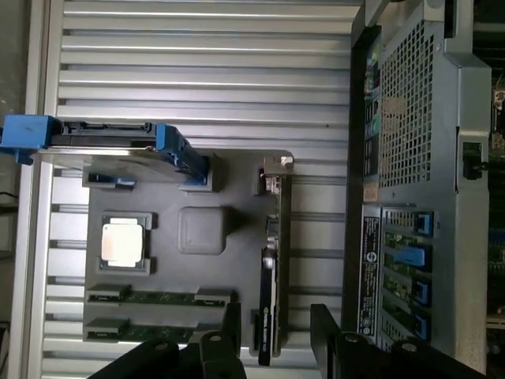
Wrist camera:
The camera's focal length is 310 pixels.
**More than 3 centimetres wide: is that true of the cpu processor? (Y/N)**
Y

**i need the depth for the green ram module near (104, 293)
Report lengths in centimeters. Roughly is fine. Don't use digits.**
thirty-one centimetres

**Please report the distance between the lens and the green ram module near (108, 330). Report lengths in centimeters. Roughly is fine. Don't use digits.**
thirty-one centimetres

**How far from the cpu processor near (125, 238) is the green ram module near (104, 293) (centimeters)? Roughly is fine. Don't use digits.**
six centimetres

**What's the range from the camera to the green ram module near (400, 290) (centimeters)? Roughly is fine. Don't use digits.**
thirty centimetres

